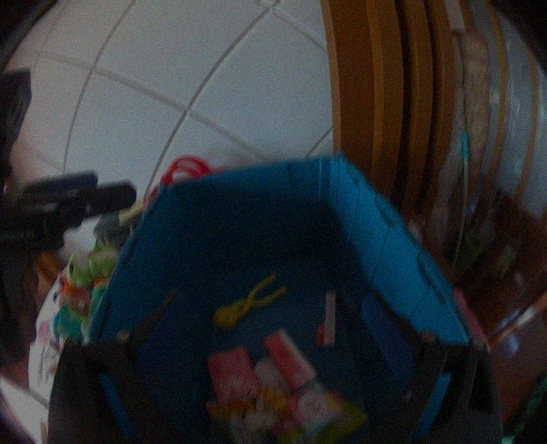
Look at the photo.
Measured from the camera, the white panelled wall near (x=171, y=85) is 18 inches away.
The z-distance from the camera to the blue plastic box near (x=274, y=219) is 20 inches.
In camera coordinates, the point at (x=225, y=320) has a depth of 18 inches.
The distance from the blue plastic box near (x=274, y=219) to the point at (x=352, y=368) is 15 inches.
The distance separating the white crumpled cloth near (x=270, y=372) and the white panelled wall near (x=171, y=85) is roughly 31 inches.
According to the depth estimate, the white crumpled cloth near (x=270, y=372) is 13 inches from the camera.
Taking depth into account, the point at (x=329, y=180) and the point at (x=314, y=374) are 16 inches apart.
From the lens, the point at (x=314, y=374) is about 11 inches away.
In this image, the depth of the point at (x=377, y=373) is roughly 10 inches.
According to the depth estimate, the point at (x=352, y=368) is 14 inches from the camera.
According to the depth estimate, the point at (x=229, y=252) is 22 inches from the camera.
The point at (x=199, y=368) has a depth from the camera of 13 inches.
